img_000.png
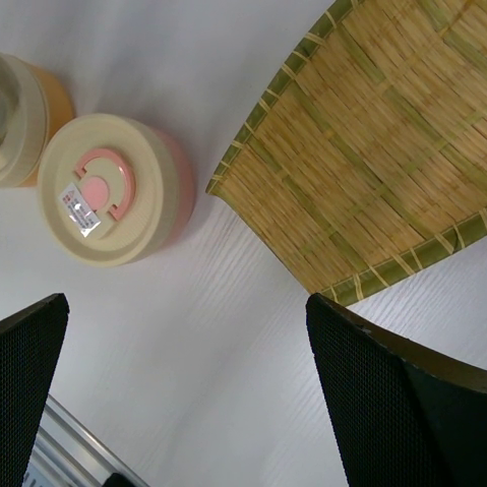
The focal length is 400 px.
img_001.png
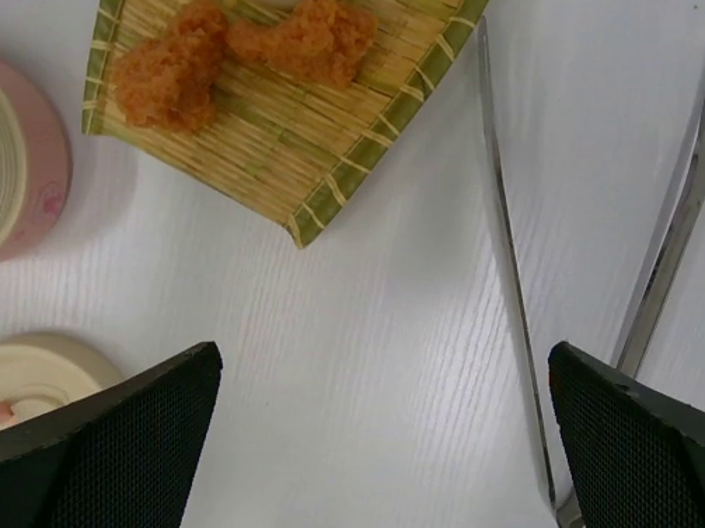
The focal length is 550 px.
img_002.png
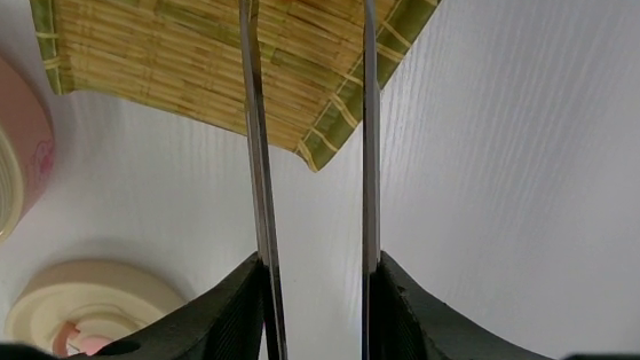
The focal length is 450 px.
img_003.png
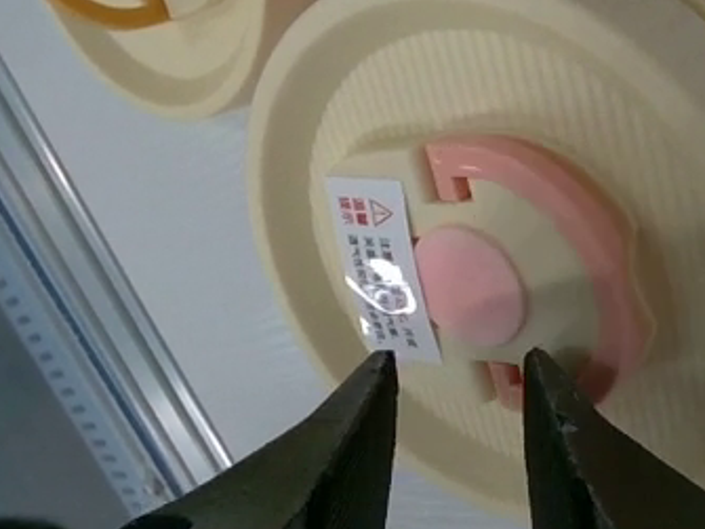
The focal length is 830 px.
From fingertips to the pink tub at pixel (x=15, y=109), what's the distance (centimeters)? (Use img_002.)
15.7 centimeters from the fingertips.
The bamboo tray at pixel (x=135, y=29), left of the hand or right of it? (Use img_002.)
Pretty sure it's left.
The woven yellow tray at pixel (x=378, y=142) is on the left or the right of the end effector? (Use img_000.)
right
